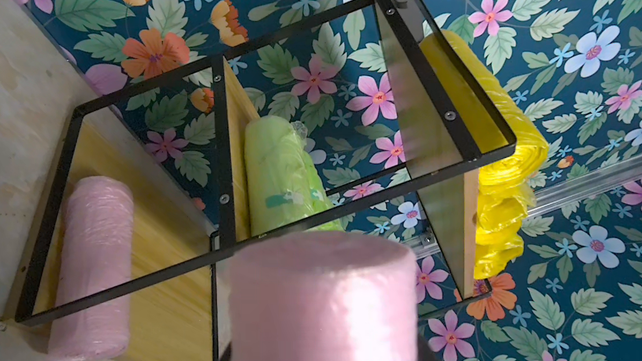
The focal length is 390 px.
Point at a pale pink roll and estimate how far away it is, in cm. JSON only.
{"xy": [323, 302], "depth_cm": 6.5}
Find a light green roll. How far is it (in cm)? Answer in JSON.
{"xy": [284, 182], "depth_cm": 30.7}
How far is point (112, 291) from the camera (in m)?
0.267
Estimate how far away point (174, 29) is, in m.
0.479
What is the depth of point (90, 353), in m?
0.288
